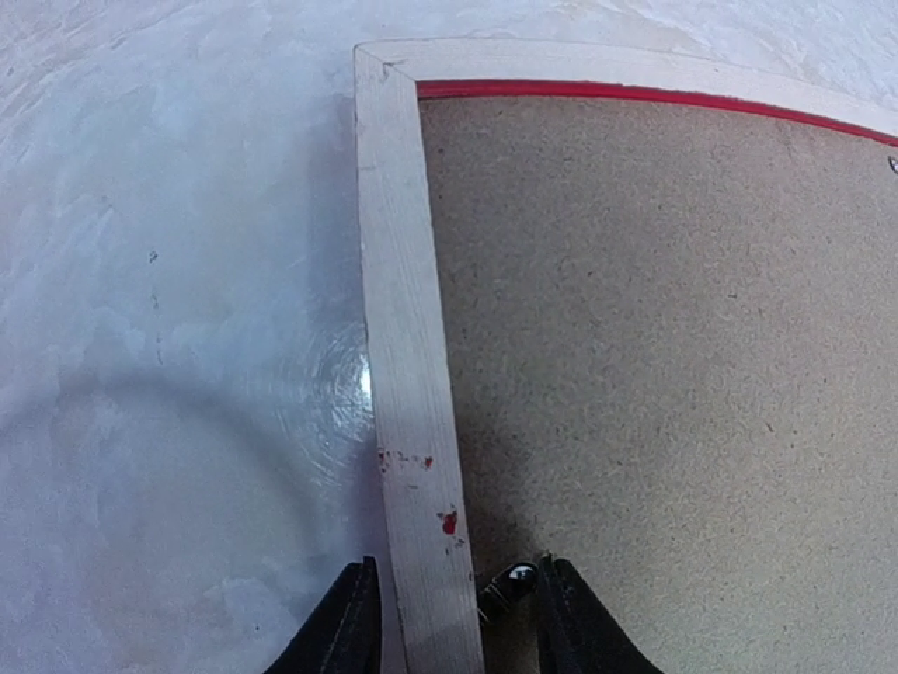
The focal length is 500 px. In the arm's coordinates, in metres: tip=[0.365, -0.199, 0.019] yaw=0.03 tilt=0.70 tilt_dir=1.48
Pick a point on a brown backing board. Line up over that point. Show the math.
Brown backing board: at (668, 284)
Spot straight below the gripper: (456, 583)
Offset right in the picture ≈ 0.057 m
Offset up in the picture ≈ 0.067 m
Picture right, in the arm's axes = (cos(yaw), sin(yaw)) = (cos(0.03), sin(0.03)) = (1.000, 0.030)
Picture up, in the arm's axes = (-sin(yaw), cos(yaw)) = (-0.030, 1.000)
Move = offset right × picture right + offset up × picture up = 0.057 × (1.000, 0.030) + 0.067 × (-0.030, 1.000) = (0.055, 0.069) m
New position = tip + move = (0.365, -0.199) + (0.055, 0.069) = (0.420, -0.130) m
Length of the move = √(0.055² + 0.069²) = 0.088 m
Lined up already (within 0.02 m)? 0.088 ≥ 0.02, so no
